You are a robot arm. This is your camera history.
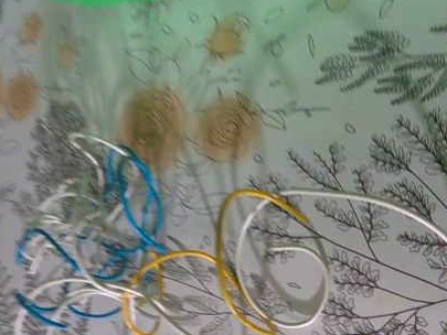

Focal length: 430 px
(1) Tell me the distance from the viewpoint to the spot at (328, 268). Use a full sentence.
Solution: The range from the camera to the spot at (328, 268) is 14.9 cm.
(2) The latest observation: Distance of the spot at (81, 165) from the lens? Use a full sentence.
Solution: From where the picture was taken, the spot at (81, 165) is about 22.6 cm away.
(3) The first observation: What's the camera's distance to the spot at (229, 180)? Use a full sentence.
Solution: Measured from the camera, the spot at (229, 180) is 17.6 cm away.
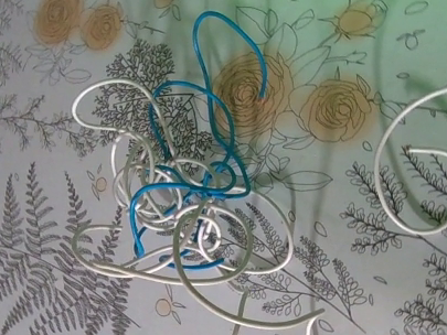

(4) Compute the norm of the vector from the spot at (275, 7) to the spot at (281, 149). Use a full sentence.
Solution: From the spot at (275, 7) to the spot at (281, 149) it is 6.6 cm.
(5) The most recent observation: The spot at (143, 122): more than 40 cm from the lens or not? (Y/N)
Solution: N
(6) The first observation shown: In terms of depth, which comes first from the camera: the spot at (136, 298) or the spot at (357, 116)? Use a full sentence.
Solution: Checking the spot at (136, 298) against the spot at (357, 116), the one with less depth is the spot at (357, 116).
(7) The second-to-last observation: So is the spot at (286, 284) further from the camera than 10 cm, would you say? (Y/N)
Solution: Y
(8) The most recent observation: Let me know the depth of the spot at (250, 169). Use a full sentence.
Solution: In camera coordinates, the spot at (250, 169) has a depth of 18.7 cm.
